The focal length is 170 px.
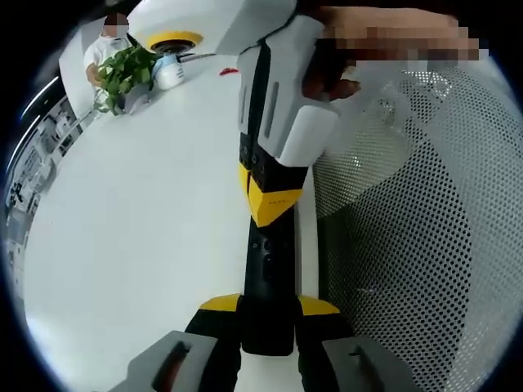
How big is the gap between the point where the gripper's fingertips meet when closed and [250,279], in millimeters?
19

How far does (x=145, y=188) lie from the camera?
0.604 feet

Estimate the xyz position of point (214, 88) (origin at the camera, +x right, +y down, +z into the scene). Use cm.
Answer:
(-15.1, -32.6, 36.1)

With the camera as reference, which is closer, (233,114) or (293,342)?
(293,342)

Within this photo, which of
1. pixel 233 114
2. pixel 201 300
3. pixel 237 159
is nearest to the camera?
pixel 201 300

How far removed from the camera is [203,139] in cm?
23.0

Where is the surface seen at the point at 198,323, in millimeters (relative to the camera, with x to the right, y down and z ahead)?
(-36, 57, 67)

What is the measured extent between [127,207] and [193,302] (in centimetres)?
15.5

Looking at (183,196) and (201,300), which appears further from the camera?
(183,196)

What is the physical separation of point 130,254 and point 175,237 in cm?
6.3

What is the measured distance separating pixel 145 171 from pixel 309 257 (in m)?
0.246

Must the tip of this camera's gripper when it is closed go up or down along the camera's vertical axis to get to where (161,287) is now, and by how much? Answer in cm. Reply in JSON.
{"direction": "down", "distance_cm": 2.2}

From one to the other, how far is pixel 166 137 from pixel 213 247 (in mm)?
231

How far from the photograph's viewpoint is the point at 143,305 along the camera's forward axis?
112 millimetres

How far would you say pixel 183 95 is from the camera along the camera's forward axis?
35.5cm

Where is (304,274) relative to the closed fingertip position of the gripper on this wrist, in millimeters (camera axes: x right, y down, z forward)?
(30, 3, 8)

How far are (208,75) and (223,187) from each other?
22.66 inches

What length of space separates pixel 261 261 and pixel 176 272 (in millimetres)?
85

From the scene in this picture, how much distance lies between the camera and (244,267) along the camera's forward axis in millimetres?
138

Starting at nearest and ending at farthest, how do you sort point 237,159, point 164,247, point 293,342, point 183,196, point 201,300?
point 293,342 < point 201,300 < point 164,247 < point 183,196 < point 237,159

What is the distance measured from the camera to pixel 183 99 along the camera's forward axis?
13.14 inches

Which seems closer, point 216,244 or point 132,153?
point 216,244

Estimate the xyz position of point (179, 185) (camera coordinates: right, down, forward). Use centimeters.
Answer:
(-10.9, -2.9, 18.4)

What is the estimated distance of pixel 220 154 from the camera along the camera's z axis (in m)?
0.210

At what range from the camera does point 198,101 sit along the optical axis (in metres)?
0.316

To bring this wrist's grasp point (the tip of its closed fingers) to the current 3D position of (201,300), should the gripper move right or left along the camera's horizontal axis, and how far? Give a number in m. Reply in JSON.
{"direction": "left", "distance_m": 0.055}

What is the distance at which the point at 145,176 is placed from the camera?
19.5 cm
